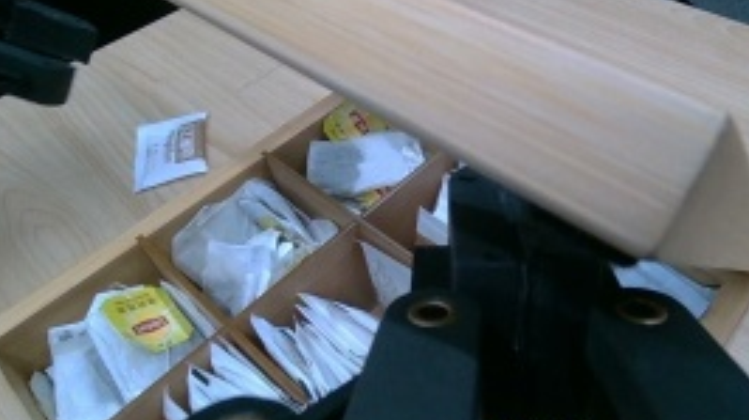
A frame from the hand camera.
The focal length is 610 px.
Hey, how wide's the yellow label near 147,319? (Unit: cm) 2.3 centimetres
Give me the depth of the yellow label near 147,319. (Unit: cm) 25.5 centimetres
